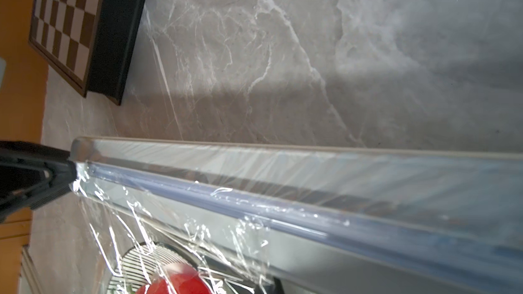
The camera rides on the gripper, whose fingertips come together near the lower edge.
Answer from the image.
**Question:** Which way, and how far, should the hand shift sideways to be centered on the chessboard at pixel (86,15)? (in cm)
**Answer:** 22.3 centimetres to the left, roughly.

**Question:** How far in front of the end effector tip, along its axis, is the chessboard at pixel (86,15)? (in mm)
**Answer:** Roughly 241 millimetres ahead of the tips.

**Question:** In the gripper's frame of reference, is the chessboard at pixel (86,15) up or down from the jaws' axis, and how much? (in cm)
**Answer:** It's 12.6 centimetres up.

